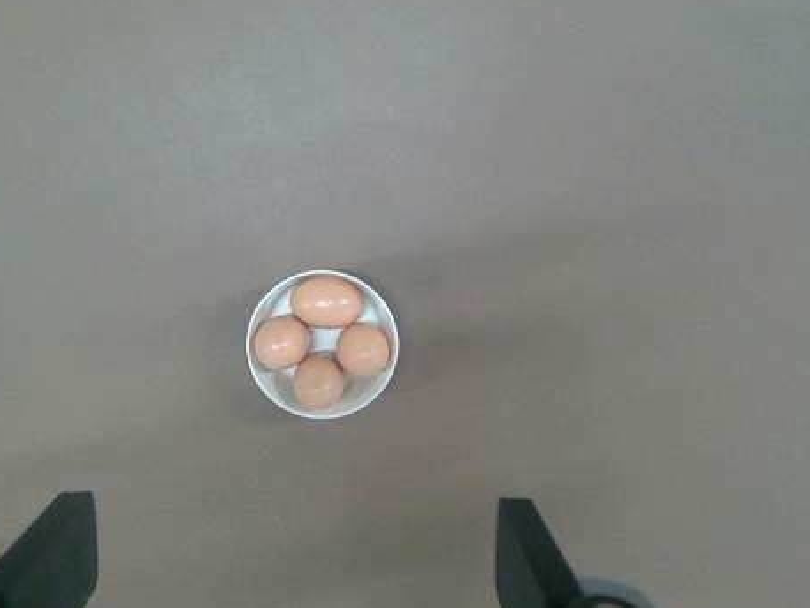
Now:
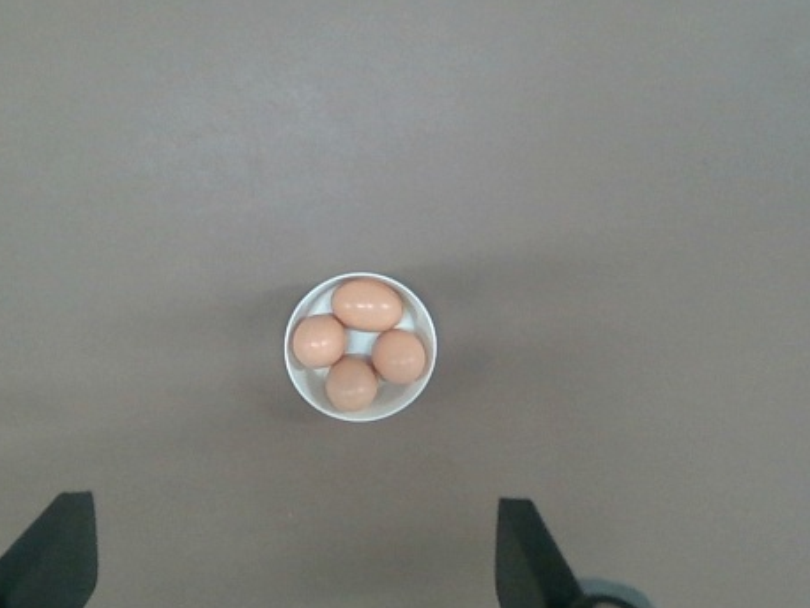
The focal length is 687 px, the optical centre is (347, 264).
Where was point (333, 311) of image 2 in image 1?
[293, 311]
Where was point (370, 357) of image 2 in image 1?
[335, 354]
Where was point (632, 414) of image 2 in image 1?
[607, 385]
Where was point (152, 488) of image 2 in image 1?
[138, 501]
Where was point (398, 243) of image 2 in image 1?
[353, 236]
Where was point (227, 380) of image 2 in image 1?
[198, 389]
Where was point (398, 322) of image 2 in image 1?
[360, 316]
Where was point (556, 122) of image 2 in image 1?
[500, 99]
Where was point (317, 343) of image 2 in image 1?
[278, 345]
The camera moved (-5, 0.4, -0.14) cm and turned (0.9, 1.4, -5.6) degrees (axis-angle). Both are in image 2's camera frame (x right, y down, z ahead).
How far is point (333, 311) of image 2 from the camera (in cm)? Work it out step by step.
Same point in image 1: (293, 311)
Lens distortion: small
Without the rotation = (293, 311) rotated by (-0.9, -1.4, 5.6) degrees = (271, 316)
Disparity in x = 271 - 333 = -62 px
Pixels from centre = 271 - 347 = -76 px
Depth = (focal length · move right - pixels from centre · move ahead) / disparity = (687 · (-5) - (-76) · (-0.14)) / (-62) = (-3435 - 10.64) / (-62) = -3445.64 / (-62) = 55.6 cm
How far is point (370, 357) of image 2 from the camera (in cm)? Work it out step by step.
Same point in image 1: (335, 354)
Lens distortion: small
Without the rotation = (335, 354) rotated by (-0.9, -1.4, 5.6) degrees = (309, 363)
Disparity in x = 309 - 370 = -61 px
Pixels from centre = 309 - 347 = -38 px
Depth = (focal length · move right - pixels from centre · move ahead) / disparity = (687 · (-5) - (-38) · (-0.14)) / (-61) = (-3435 - 5.32) / (-61) = -3440.32 / (-61) = 56.4 cm
